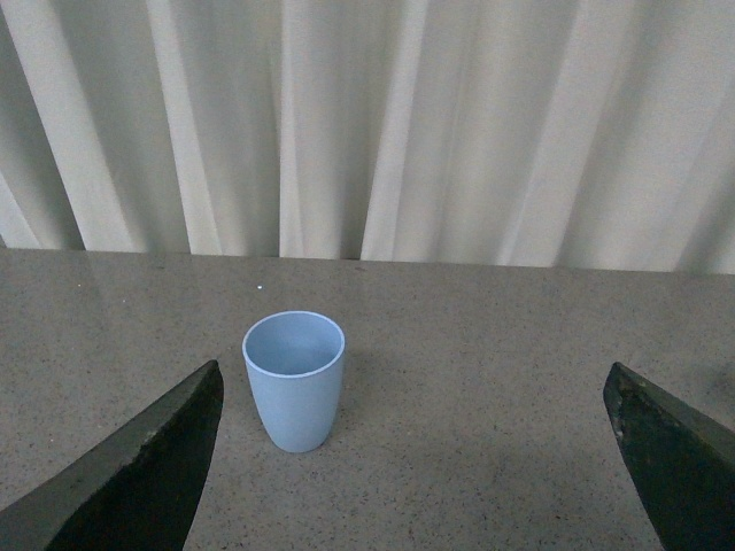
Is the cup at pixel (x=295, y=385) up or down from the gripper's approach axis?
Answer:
Down.
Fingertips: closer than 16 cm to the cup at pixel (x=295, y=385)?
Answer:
No.
